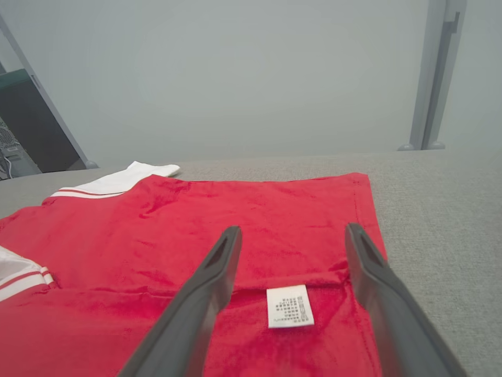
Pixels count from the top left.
Jaw opening for the label?
Answer: 27 mm
What's the distance to the label from the camera position?
Answer: 164 mm
